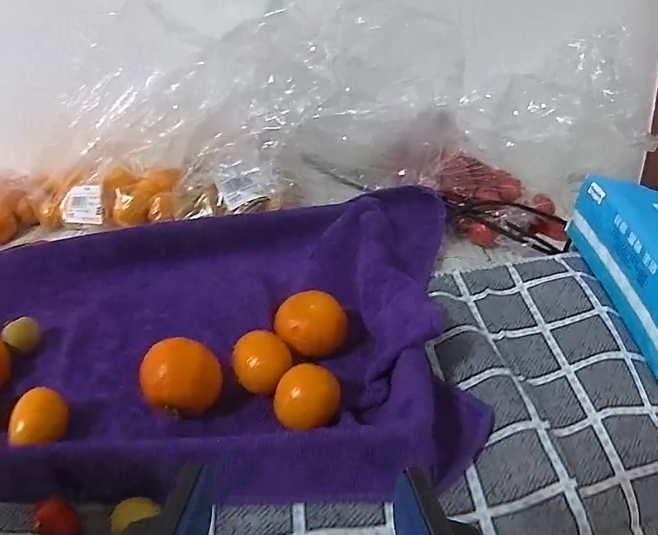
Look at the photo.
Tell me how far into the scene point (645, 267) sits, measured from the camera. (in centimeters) 26.4 cm
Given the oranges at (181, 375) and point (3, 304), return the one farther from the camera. Point (3, 304)
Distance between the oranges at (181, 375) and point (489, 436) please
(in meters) 0.157 m
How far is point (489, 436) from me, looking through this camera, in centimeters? 22.9 cm
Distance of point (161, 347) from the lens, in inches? 9.4 in
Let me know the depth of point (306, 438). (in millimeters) 199 mm
